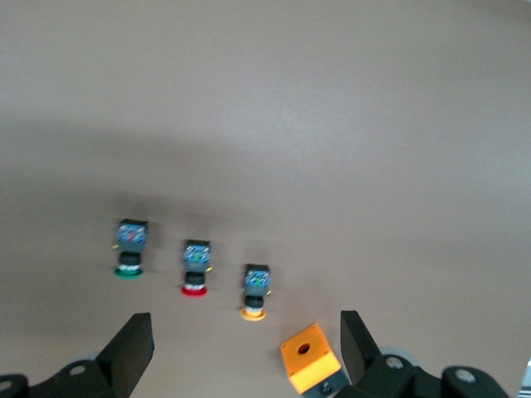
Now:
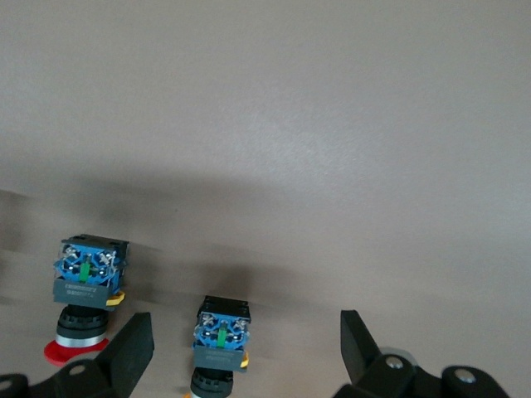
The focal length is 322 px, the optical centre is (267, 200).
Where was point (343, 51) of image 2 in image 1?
[307, 144]
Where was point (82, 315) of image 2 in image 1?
[196, 275]
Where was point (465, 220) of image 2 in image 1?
[372, 219]
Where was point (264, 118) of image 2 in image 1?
[271, 179]
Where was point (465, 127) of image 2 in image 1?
[370, 174]
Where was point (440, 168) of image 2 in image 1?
[358, 195]
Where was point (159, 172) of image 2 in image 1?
[222, 208]
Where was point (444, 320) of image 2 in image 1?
[364, 268]
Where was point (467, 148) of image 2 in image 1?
[371, 184]
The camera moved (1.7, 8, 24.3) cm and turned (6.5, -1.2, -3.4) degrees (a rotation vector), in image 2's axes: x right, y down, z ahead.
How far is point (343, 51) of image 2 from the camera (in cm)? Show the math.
Match in image 1: (307, 144)
Lens distortion: small
Without the rotation = (307, 144) rotated by (-6.5, 1.2, 3.4) degrees = (315, 184)
Disparity in y = 184 − 51 = 133 px
Pixels from centre = 184 − 200 = -16 px
Depth = (focal length × move down − pixels from centre × move ahead) / disparity = (322 × 8 − (-16) × 24.3) / 133 = (2576 − (-388.8)) / 133 = 2964.8 / 133 = 22.3 cm
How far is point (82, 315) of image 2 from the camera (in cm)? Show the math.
Match in image 1: (196, 275)
Lens distortion: small
Without the rotation = (196, 275) rotated by (-6.5, 1.2, 3.4) degrees = (195, 310)
Disparity in x = 195 − 82 = 113 px
Pixels from centre = 195 − 267 = -72 px
Depth = (focal length × move right − pixels from centre × move ahead) / disparity = (322 × 1.7 − (-72) × 24.3) / 113 = (547.4 − (-1749.6)) / 113 = 2297 / 113 = 20.3 cm
